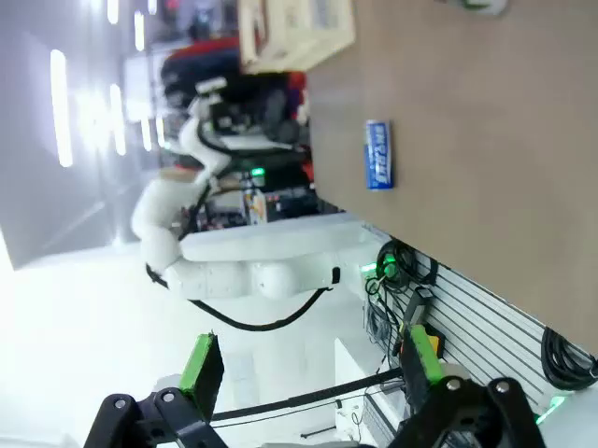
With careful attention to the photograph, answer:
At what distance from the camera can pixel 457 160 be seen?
1.475ft

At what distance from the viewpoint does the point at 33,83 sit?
1.77 metres

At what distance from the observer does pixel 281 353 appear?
1723 mm

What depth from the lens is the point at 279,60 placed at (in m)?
0.76

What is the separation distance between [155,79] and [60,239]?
1.31 m

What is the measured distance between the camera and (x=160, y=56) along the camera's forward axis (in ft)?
6.46

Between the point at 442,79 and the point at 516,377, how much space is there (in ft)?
1.73

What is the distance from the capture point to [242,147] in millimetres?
1648

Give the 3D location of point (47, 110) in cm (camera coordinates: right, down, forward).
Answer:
(-184.0, -86.7, 183.7)

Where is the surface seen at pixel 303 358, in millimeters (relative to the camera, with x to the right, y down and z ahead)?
(-4, 690, 1755)

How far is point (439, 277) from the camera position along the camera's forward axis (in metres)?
0.71

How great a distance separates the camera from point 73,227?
6.606 feet

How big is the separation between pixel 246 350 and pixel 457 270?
4.679ft

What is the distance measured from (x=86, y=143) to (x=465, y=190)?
2.34m

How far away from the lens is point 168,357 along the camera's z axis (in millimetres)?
1628

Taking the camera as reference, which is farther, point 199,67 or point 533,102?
point 199,67

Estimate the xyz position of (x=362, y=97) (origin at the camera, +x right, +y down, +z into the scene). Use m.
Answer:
(0.124, -0.287, 0.683)

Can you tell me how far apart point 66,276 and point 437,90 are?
179.6cm

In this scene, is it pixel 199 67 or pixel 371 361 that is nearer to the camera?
pixel 371 361

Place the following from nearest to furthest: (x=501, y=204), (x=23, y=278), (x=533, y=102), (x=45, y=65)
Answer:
(x=533, y=102), (x=501, y=204), (x=23, y=278), (x=45, y=65)

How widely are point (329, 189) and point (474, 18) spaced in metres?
0.64

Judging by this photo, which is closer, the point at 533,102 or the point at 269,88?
the point at 533,102

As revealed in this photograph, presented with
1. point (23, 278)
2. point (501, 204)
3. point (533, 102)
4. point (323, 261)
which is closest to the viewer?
point (533, 102)
